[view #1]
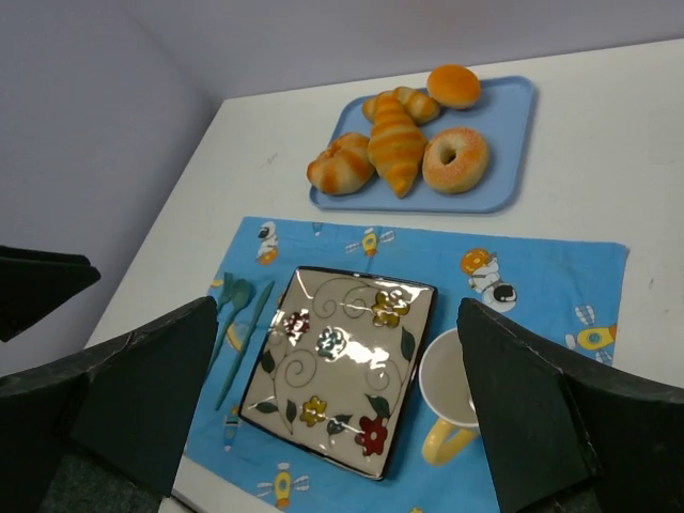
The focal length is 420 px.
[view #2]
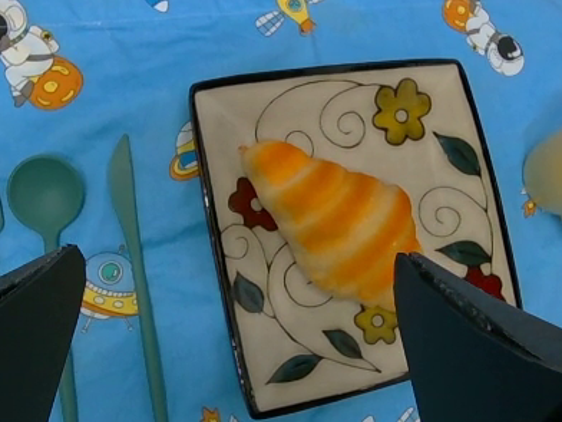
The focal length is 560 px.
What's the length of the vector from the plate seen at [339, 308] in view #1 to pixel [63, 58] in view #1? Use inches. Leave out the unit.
26.4
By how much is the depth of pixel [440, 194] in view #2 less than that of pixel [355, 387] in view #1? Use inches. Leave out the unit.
2.6
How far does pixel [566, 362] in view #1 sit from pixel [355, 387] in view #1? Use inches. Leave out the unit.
16.0
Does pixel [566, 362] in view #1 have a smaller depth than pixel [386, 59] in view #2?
yes
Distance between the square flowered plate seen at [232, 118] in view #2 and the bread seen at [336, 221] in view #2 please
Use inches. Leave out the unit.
3.7
